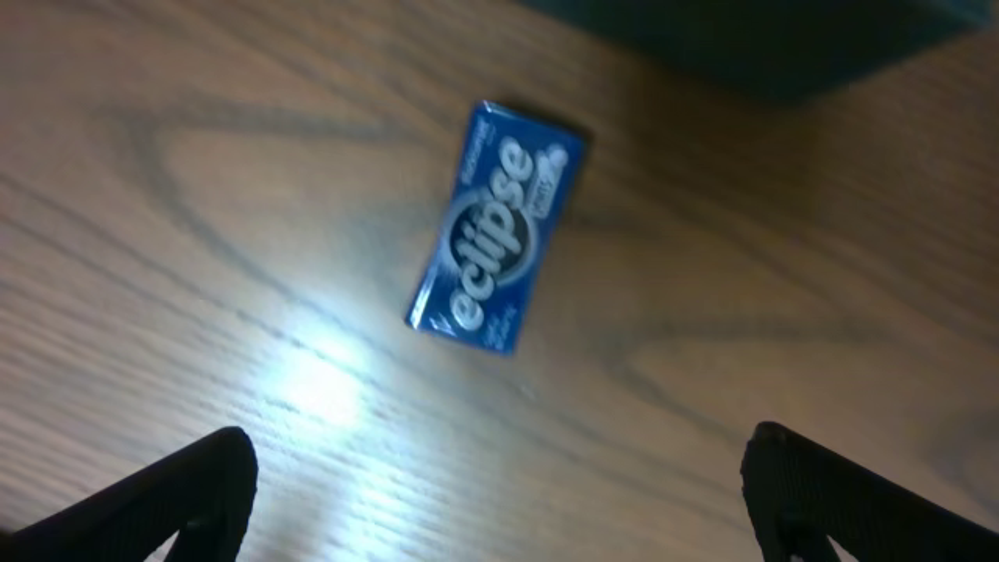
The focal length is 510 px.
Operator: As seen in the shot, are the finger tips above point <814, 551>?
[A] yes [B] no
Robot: A
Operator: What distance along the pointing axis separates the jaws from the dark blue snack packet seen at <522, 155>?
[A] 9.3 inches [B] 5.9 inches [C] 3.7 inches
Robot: C
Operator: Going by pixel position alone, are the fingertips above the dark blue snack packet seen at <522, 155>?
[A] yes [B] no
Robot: B
